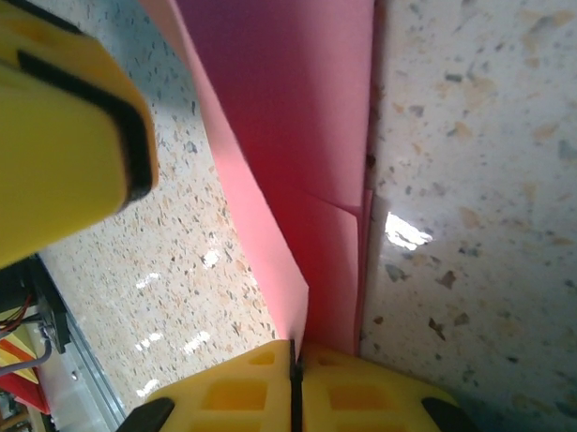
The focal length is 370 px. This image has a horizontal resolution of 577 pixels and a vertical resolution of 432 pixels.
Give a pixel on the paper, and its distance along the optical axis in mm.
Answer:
(299, 115), 71 mm

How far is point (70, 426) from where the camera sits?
498 millimetres

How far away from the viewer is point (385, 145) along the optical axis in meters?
0.064

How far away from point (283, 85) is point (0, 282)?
419 mm

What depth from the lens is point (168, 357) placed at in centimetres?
16.7

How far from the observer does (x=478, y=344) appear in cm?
5.9

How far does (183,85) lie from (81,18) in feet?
0.263

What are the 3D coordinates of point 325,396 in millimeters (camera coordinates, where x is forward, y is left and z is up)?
(63, -6, -32)

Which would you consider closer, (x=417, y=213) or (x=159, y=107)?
(x=417, y=213)

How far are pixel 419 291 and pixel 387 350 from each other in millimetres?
16

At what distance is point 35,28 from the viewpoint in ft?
0.224

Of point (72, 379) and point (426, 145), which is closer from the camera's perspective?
point (426, 145)

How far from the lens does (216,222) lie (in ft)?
0.359

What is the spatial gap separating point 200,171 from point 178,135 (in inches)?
0.58

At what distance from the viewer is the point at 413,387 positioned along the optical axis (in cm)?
6.5

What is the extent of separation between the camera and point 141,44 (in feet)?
0.386

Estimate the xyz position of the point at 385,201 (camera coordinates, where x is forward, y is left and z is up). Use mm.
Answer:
(66, -17, 3)
